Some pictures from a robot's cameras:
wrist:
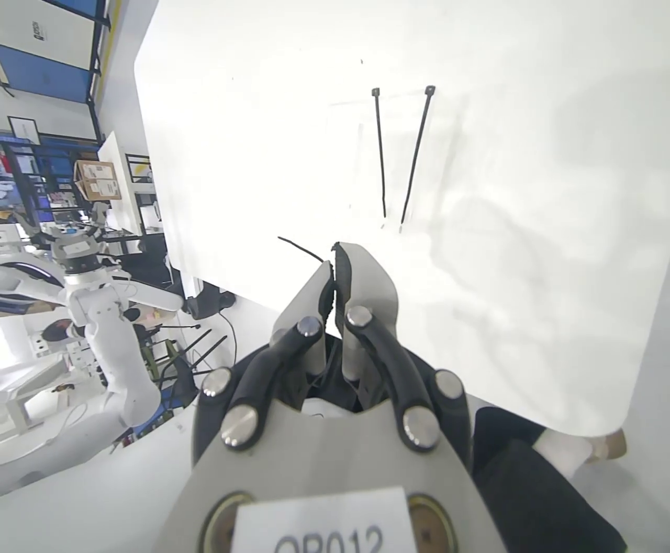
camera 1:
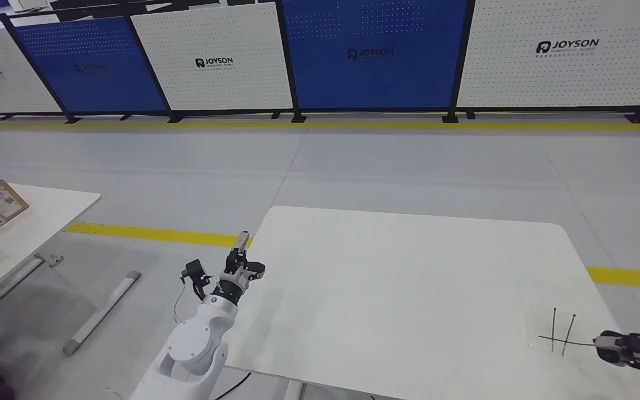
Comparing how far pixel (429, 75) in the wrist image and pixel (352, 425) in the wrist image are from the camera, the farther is pixel (429, 75) in the wrist image.
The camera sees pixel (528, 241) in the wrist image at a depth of 16 cm.
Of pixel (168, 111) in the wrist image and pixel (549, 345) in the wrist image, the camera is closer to pixel (549, 345) in the wrist image.
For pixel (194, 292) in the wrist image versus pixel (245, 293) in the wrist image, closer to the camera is pixel (245, 293) in the wrist image.
